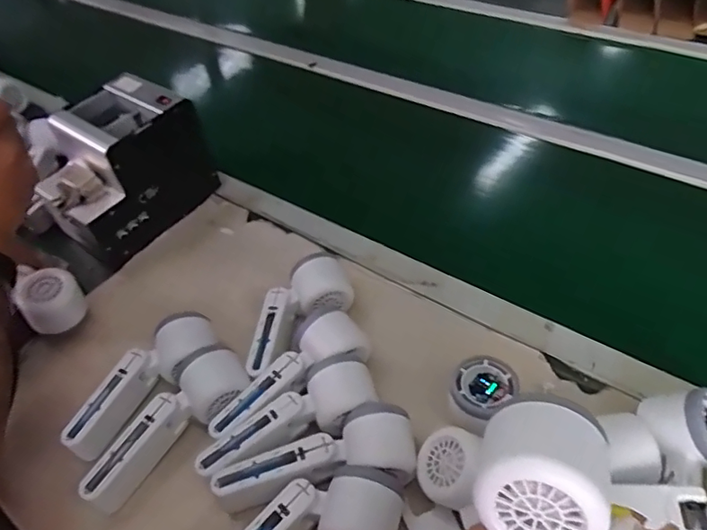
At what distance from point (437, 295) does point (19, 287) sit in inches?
16.75

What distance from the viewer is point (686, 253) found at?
60.3cm

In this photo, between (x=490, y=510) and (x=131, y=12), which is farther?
(x=131, y=12)

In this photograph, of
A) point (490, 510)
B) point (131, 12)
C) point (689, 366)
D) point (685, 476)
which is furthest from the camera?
point (131, 12)

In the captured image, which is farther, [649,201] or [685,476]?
[649,201]

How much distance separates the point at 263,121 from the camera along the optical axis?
1.21m

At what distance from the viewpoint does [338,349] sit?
0.51 m

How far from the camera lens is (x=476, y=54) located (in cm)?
256.0

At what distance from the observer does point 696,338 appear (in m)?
0.59

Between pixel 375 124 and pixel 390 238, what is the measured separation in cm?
38.5

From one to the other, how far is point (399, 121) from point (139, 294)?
87.8 centimetres

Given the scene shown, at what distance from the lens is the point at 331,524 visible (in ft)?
1.32

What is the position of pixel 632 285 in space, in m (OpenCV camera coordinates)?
(0.321, 0.023, 0.627)

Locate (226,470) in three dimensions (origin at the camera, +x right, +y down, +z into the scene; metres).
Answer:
(-0.104, 0.167, 0.437)

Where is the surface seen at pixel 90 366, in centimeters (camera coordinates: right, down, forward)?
(-28.2, 10.9, 57.0)

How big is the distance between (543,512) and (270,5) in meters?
1.82

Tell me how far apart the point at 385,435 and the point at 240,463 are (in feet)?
0.40

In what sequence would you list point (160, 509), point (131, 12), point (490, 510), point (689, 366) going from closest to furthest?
point (490, 510) → point (160, 509) → point (689, 366) → point (131, 12)

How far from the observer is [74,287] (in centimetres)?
54.7

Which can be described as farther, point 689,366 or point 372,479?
point 689,366

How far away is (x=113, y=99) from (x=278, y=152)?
1.973 ft

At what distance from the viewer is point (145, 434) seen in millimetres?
453

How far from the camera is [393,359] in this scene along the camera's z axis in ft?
1.78
